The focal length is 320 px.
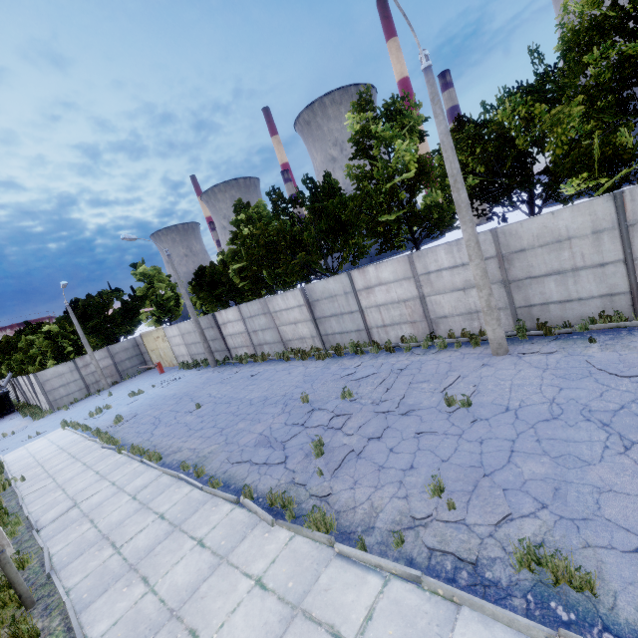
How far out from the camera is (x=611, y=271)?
912 centimetres

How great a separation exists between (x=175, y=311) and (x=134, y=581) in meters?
35.4

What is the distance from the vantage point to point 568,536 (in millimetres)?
4312

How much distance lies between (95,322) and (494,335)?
120 ft

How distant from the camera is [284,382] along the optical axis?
1463 cm

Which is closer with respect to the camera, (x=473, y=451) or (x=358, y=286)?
(x=473, y=451)

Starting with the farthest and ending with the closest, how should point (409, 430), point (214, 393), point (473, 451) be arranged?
1. point (214, 393)
2. point (409, 430)
3. point (473, 451)

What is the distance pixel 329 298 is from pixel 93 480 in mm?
11788

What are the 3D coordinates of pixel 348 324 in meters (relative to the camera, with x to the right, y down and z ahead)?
(1.45, 0.27, 15.70)

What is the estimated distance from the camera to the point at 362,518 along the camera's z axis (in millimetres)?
5758

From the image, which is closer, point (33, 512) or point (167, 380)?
point (33, 512)

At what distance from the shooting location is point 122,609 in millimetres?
5629

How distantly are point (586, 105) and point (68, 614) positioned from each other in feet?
62.5

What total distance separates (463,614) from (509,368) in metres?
6.75

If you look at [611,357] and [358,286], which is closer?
[611,357]

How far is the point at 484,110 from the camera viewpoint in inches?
620

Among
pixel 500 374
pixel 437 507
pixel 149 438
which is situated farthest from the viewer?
pixel 149 438

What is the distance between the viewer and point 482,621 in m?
3.70

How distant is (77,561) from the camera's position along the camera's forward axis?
7.31 metres

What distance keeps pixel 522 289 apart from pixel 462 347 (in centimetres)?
275

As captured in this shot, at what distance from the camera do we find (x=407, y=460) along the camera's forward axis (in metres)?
6.85

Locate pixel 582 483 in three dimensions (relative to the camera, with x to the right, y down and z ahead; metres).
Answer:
(4.11, 2.57, 4.97)

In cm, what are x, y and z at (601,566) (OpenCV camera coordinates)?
(343, 300, 387)
